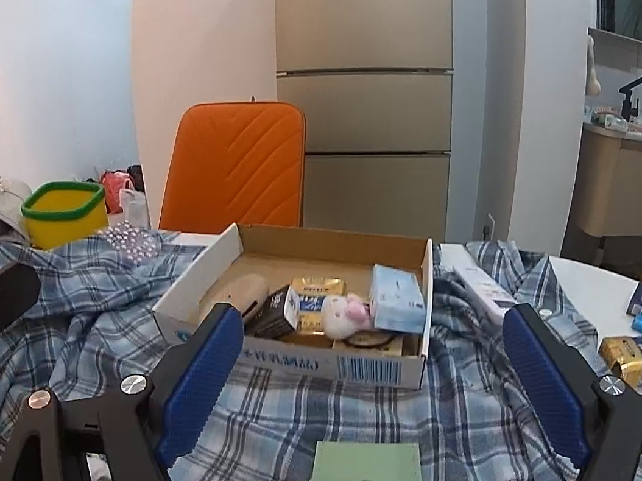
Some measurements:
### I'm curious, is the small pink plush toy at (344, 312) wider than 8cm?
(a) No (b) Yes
(a)

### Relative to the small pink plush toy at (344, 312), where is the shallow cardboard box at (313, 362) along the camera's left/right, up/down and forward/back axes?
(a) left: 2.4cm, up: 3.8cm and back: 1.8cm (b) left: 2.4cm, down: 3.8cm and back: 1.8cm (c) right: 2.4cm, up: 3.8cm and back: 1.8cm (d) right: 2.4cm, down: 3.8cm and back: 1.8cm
(b)

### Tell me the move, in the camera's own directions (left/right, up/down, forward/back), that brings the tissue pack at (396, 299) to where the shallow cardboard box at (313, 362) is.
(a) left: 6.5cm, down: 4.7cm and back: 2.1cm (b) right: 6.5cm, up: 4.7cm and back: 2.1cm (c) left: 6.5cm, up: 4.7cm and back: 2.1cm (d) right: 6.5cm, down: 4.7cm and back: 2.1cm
(a)

